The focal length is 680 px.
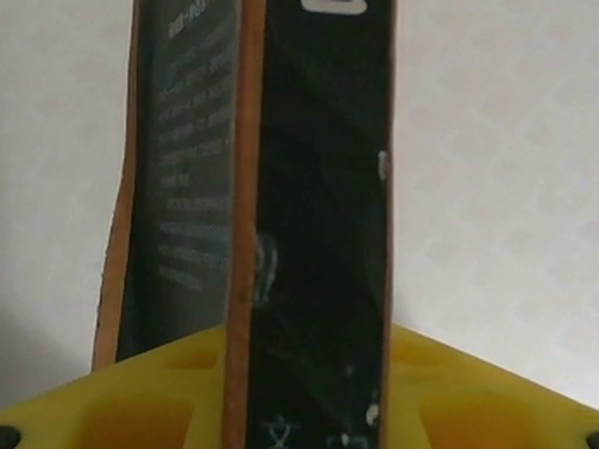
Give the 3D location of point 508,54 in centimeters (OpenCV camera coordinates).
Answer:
(20.5, -16.7, 65.0)

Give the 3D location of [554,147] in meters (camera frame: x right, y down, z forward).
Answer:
(0.248, -0.075, 0.653)

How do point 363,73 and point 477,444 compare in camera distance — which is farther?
point 477,444

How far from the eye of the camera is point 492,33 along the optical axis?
649 millimetres

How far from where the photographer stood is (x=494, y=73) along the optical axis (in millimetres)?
651

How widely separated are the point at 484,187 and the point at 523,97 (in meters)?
0.096

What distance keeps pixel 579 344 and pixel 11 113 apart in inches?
23.53

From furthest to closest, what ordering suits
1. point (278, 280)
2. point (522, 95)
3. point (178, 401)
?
point (522, 95), point (178, 401), point (278, 280)

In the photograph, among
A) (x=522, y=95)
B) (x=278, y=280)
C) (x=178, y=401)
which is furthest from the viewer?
(x=522, y=95)

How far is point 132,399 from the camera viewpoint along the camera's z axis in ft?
0.241

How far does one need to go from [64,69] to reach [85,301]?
0.229m

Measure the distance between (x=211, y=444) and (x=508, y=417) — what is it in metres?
0.030

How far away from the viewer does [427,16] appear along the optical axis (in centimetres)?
65.0

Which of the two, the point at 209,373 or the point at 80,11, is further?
the point at 80,11

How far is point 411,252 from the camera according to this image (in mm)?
660

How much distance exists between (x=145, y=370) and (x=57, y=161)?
62.8 cm

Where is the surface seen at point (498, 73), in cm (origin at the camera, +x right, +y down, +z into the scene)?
(19.5, -14.8, 65.1)

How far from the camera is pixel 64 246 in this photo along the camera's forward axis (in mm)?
664

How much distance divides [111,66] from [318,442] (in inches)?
25.86

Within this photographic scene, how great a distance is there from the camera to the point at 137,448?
7.6 cm

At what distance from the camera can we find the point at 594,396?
26.01 inches

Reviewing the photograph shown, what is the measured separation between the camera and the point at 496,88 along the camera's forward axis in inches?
25.66

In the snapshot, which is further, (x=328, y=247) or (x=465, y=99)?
(x=465, y=99)
